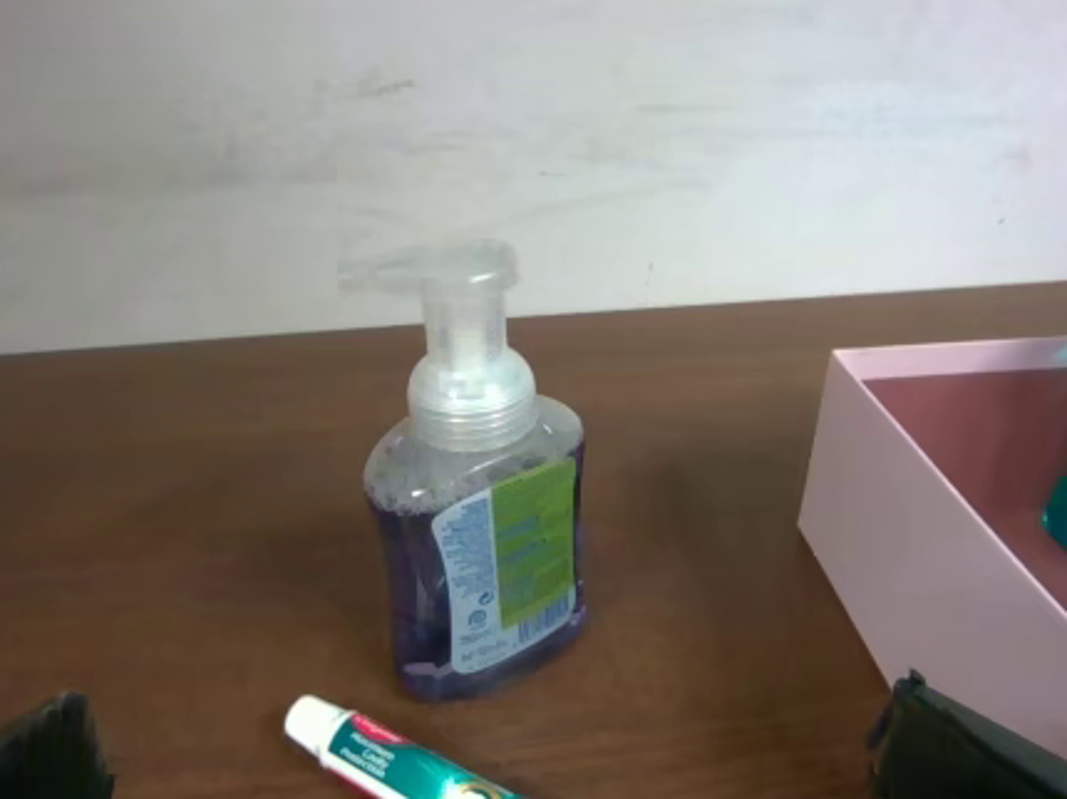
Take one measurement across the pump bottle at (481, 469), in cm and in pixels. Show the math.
True size ≈ 7.3 cm
Edges: (363, 471), (581, 468)
Apparent size = √((581 − 363)² + (471 − 468)²) = 218 px
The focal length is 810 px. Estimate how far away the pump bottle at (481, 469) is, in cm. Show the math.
Distance from the camera = focal length × true size / apparent size = 810 × 7.3 / 218 = 27.1 cm
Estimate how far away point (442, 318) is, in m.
0.24
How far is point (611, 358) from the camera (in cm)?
54.8
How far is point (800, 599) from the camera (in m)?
0.34
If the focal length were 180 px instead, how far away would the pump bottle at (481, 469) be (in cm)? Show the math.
Distance from the camera = focal length × true size / apparent size = 180 × 7.3 / 218 = 6.0 cm
